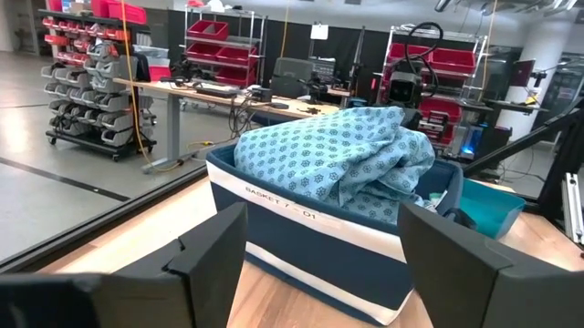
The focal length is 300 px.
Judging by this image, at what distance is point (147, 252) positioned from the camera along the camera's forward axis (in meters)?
0.362

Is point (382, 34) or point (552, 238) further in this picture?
point (382, 34)

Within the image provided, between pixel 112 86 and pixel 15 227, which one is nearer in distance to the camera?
pixel 15 227

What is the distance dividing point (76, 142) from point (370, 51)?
3322mm

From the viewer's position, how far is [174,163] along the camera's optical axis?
267.8cm

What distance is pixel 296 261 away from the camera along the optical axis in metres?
0.320

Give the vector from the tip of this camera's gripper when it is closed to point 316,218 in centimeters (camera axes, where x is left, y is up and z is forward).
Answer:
(-1.0, -2.9, 16.6)

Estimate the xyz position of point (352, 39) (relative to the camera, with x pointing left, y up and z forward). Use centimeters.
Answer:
(-76.0, 166.0, 383.8)

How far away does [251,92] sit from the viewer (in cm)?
224.5

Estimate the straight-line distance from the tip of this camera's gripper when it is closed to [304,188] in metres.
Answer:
0.190

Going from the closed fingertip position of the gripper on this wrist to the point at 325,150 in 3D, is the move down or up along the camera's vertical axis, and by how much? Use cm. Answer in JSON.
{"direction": "up", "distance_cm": 3.7}

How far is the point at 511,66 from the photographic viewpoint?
337.5 centimetres

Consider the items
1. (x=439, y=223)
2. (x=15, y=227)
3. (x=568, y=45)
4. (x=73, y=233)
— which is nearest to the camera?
(x=439, y=223)

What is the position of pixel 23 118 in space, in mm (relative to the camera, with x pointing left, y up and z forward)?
(3069, 542, 3308)

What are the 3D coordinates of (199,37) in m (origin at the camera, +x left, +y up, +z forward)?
(1.274, 1.731, 3.939)

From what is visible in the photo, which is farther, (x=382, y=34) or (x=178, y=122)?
(x=382, y=34)

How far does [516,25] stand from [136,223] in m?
4.396

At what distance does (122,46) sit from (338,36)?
2639 millimetres

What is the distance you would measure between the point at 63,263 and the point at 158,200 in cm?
16.4

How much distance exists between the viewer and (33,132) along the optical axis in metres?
2.963

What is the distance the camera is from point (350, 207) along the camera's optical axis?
1.084 ft

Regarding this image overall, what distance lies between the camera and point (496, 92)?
3.448 m

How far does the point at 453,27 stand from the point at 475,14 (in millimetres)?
278

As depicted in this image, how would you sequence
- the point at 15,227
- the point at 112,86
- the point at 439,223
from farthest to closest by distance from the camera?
the point at 112,86
the point at 15,227
the point at 439,223

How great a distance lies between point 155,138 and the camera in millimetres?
3052

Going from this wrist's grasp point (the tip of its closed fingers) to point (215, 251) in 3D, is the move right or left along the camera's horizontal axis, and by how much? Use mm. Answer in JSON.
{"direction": "left", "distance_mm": 30}

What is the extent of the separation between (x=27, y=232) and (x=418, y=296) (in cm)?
198.9
